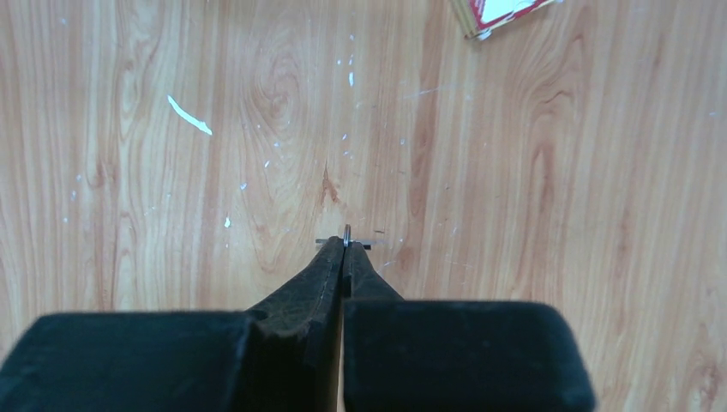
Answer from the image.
The scene depth at pixel <629, 368> is 31cm.
Between pixel <76, 21> and pixel <90, 166>, the distance is 9cm.
In terms of distance to the camera, between pixel <90, 166> and pixel <526, 204> the larger belongs to pixel <526, 204>.
A straight line from pixel <190, 130> to pixel <214, 249> would be 8cm long.
Comparing pixel <705, 320> with pixel <76, 21>, the object at greater depth is pixel <705, 320>.
Relative to the camera, pixel <214, 249> sits at a depth of 24cm.
As the crow flies, pixel <526, 204> to pixel <705, 320> is 20cm.
